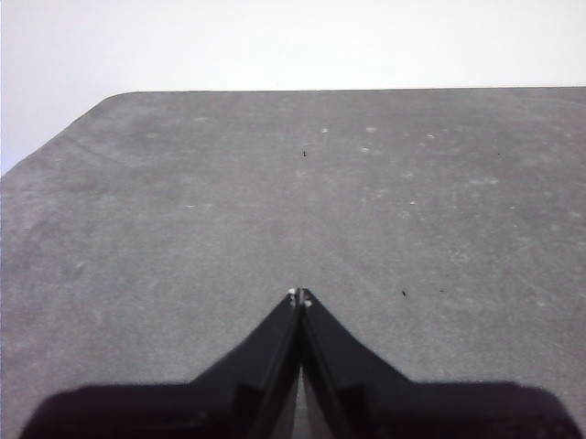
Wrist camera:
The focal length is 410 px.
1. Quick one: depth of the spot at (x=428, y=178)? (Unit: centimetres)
45.7
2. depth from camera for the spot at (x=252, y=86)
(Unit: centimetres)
75.5
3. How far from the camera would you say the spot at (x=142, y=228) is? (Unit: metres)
0.382
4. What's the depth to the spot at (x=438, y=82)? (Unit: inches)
30.1
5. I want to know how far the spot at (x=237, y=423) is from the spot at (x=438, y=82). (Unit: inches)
31.7
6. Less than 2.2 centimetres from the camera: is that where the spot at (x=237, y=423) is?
Nope.
